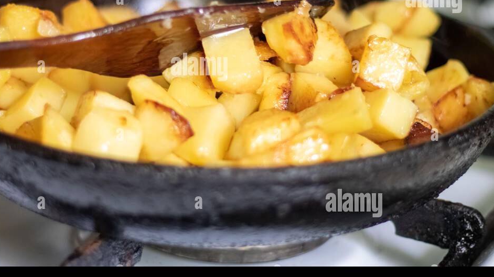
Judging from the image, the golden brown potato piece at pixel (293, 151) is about 4.1 cm long.
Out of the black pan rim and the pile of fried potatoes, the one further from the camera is the pile of fried potatoes.
